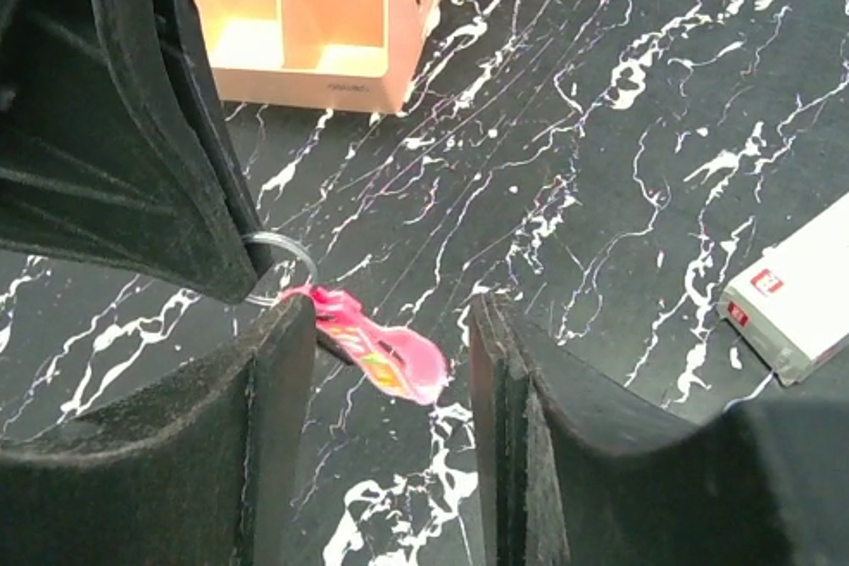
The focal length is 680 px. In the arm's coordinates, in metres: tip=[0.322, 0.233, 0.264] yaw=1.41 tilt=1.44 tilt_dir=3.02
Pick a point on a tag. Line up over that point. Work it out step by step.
Tag: at (387, 347)
Spot straight below the gripper: (521, 499)
Gap right in the picture ≈ -0.021 m
Gap up in the picture ≈ 0.018 m
Picture right, in the arm's axes = (cos(yaw), sin(yaw)) = (cos(1.41), sin(1.41)) = (0.160, 0.987)
Picture up, in the arm's axes = (-sin(yaw), cos(yaw)) = (-0.987, 0.160)
Move = gap right × picture right + gap up × picture up = -0.021 × (0.160, 0.987) + 0.018 × (-0.987, 0.160) = (-0.021, -0.018) m
Target = tip + move = (0.322, 0.233) + (-0.021, -0.018) = (0.301, 0.215) m
Length of the move = √((-0.021)² + (-0.018)²) = 0.028 m
Lined up before the move (within 0.02 m)? 0.028 ≥ 0.02, so no
